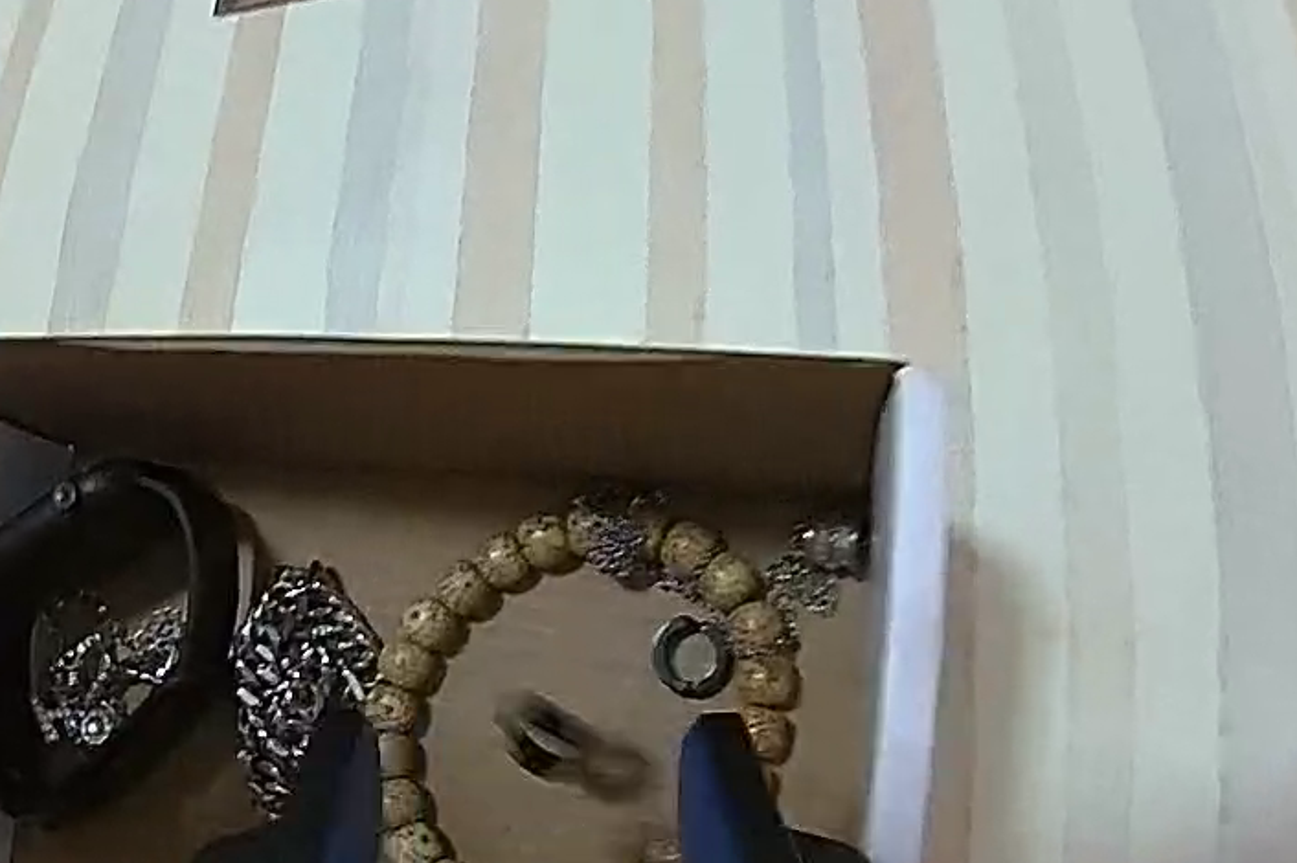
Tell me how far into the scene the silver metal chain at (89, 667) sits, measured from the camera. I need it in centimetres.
22.1 cm

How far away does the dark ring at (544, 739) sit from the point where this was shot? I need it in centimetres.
19.6 cm

